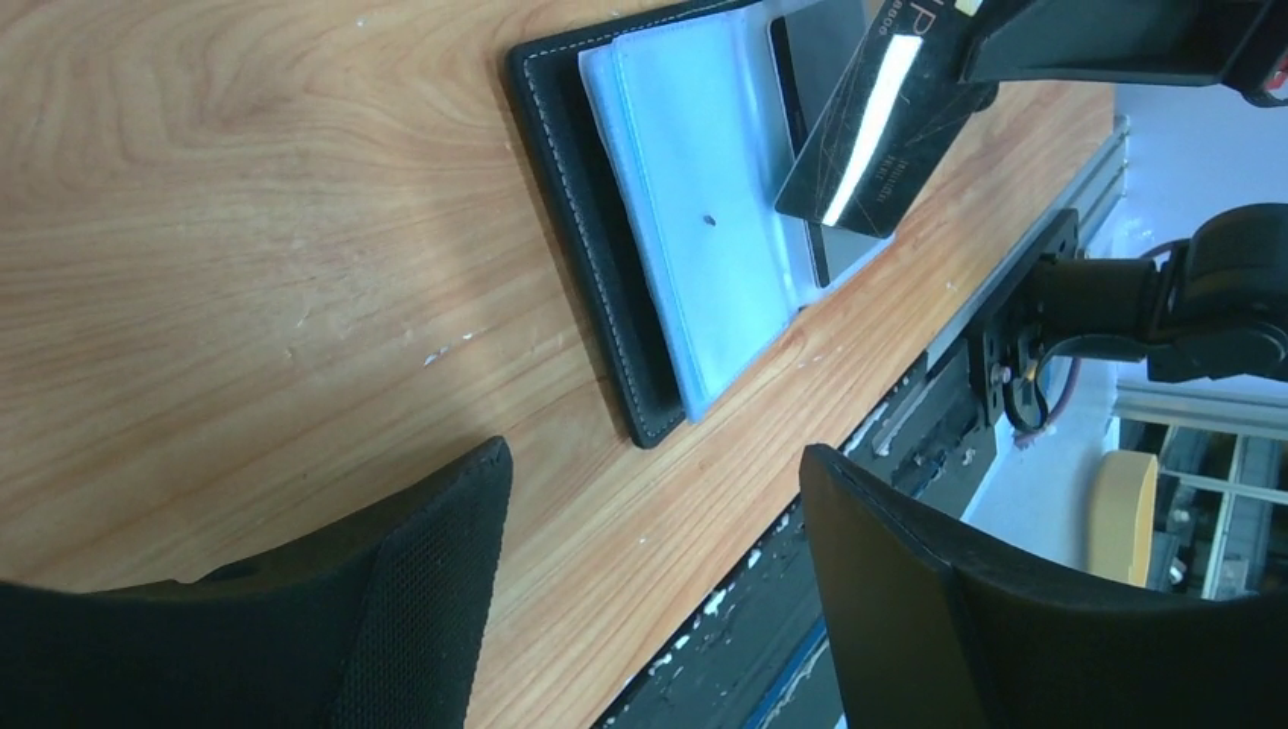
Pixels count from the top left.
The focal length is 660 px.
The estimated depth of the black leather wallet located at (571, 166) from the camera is 5.8in.
